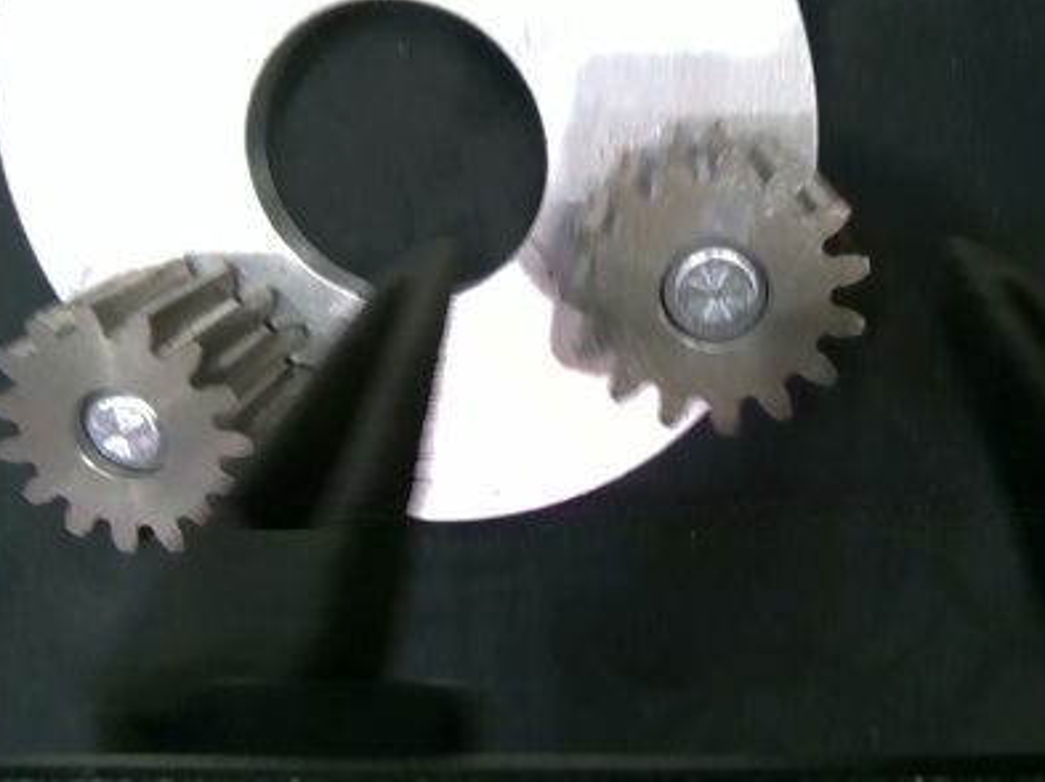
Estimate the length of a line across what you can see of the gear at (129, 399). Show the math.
Actual span: about 4.5 cm
Opposite edges: (55, 499), (228, 267)
Apparent span = sqrt((228 - 55)^2 + (499 - 267)^2) = 289 px
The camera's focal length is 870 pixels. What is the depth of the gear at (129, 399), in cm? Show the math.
Distance from the camera = focal length * actual span / apparent span = 870 * 4.5 / 289 = 13.5 cm
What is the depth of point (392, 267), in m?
0.156
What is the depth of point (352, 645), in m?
0.075
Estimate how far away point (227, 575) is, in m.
0.073
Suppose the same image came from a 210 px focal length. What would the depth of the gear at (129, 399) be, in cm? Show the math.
Distance from the camera = focal length * actual span / apparent span = 210 * 4.5 / 289 = 3.3 cm
